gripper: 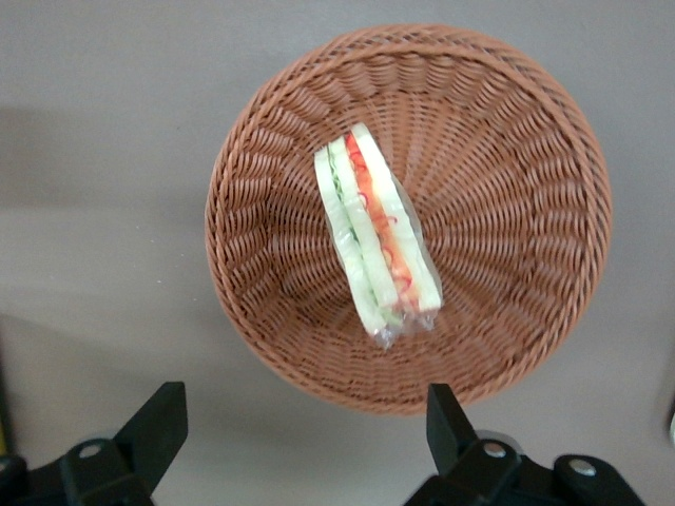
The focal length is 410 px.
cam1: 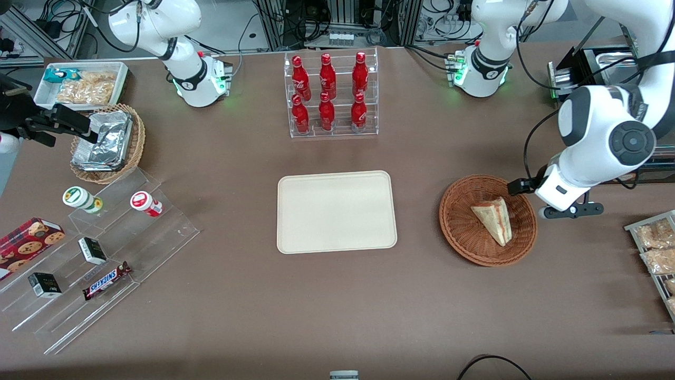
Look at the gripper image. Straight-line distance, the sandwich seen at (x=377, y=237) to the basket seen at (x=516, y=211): 145 mm.
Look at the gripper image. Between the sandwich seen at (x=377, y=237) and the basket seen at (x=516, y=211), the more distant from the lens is the basket.
